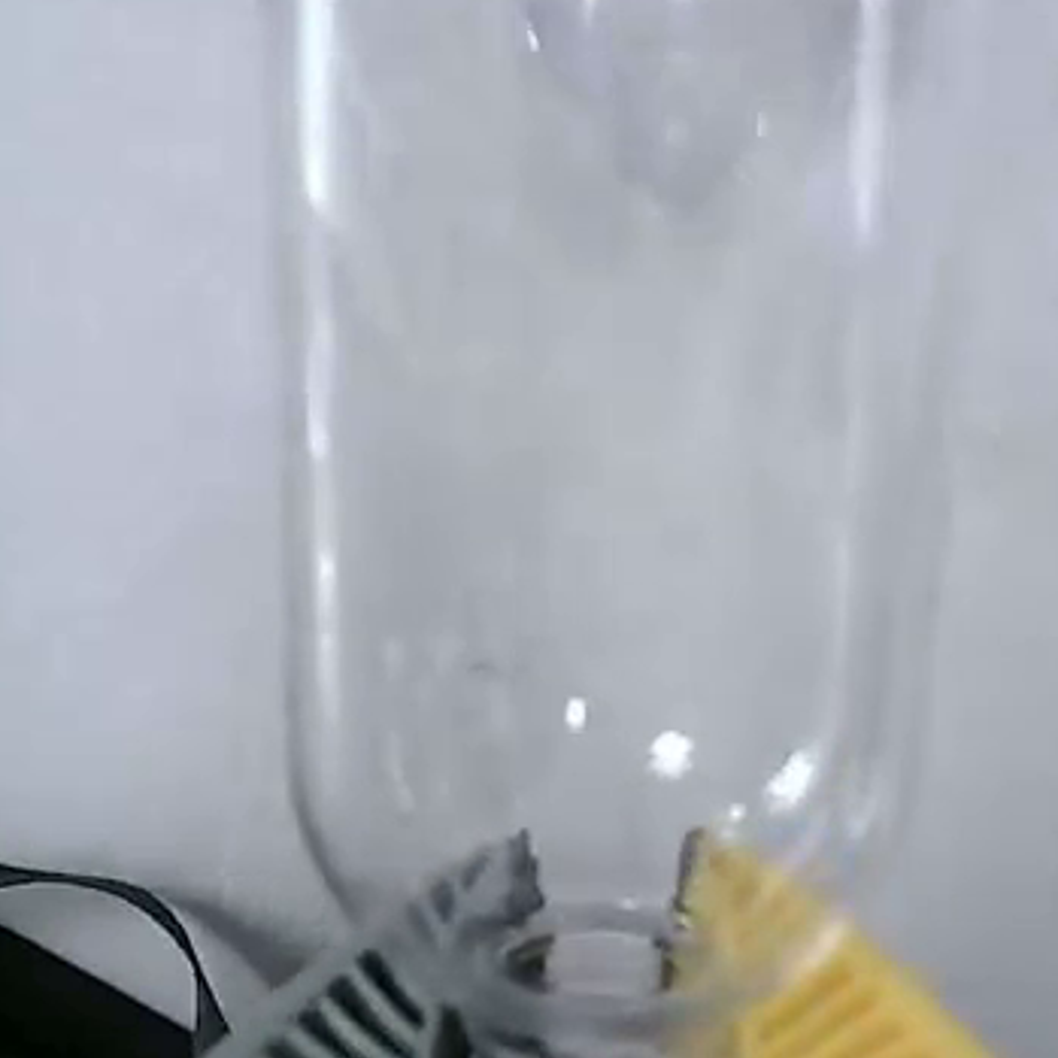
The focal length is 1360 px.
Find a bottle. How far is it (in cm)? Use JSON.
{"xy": [622, 210], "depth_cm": 19.9}
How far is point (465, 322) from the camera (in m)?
0.194
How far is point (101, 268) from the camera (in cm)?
23.8
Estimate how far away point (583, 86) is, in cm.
19.4
